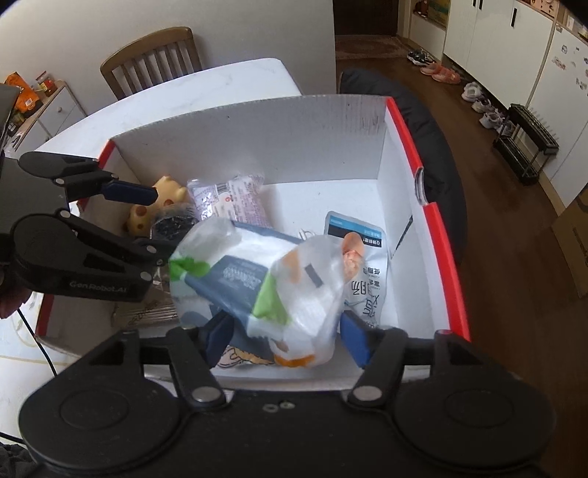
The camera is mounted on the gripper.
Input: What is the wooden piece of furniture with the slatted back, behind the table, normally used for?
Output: Sitting on
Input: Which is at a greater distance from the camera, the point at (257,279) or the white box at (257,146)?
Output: The white box
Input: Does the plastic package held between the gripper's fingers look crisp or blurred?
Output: Somewhat blurred
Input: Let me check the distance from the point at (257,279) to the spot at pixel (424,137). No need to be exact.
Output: 0.25 m
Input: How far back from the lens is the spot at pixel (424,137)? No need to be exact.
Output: 0.26 m
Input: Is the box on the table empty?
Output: No, it has several items in it.
